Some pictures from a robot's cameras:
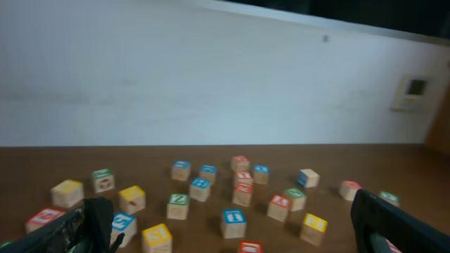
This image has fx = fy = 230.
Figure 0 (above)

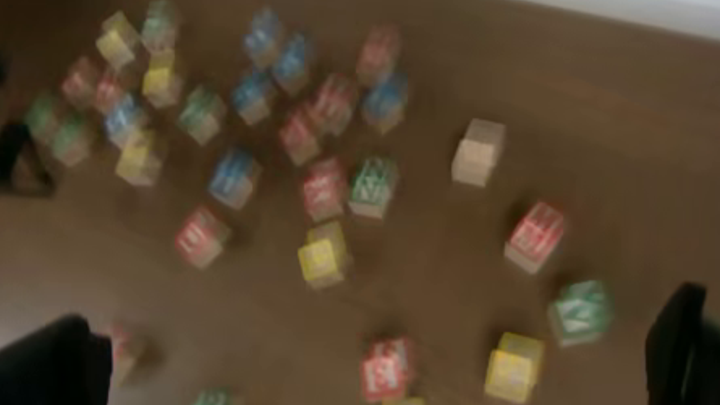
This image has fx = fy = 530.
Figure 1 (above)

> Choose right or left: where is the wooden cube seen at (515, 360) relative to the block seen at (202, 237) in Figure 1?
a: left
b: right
b: right
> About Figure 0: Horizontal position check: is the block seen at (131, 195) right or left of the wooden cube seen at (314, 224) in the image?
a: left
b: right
a: left
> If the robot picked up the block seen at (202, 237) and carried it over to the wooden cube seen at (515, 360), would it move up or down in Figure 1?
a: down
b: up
a: down
